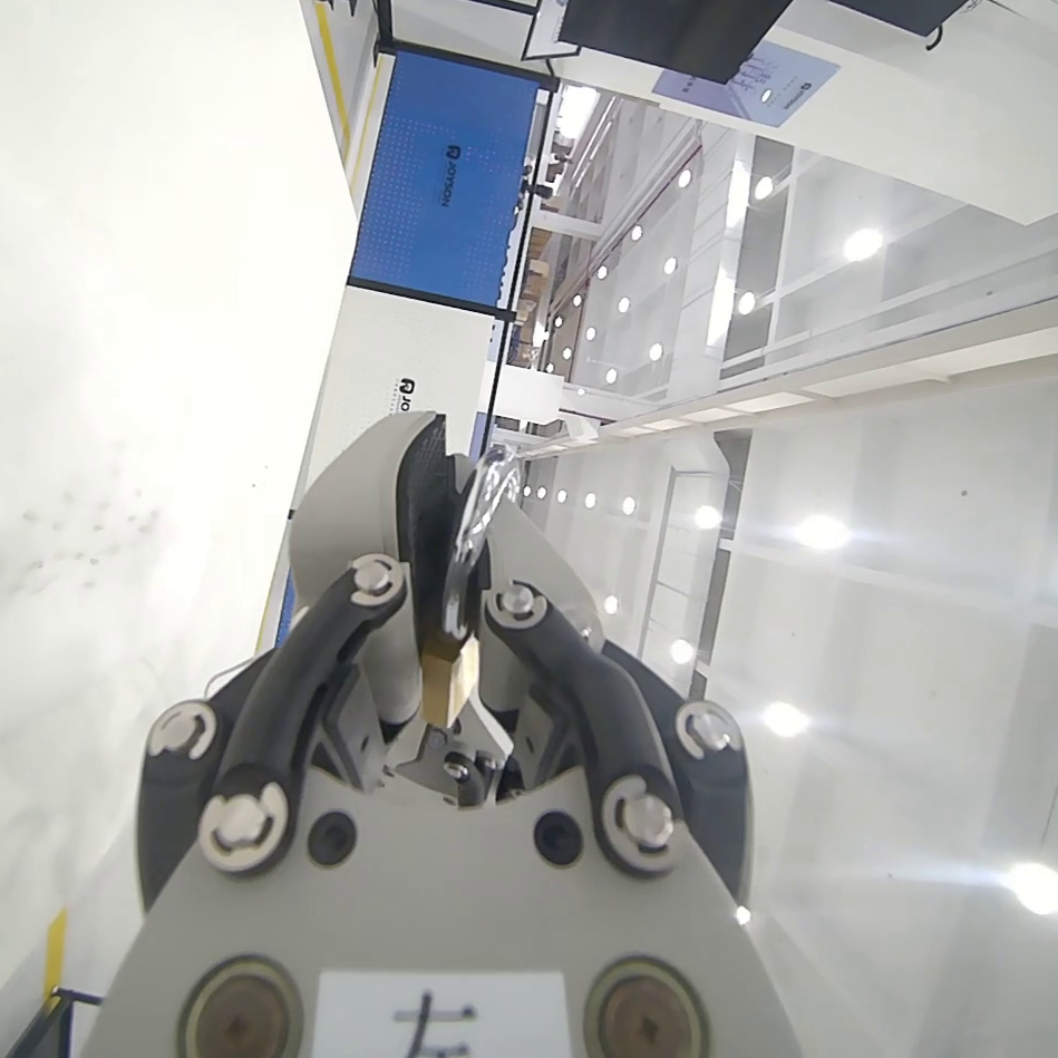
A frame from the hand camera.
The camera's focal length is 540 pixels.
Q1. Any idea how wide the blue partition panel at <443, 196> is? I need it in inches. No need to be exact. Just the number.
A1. 34

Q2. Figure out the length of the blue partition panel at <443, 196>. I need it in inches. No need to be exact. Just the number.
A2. 54

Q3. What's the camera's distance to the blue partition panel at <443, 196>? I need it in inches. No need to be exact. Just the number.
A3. 120

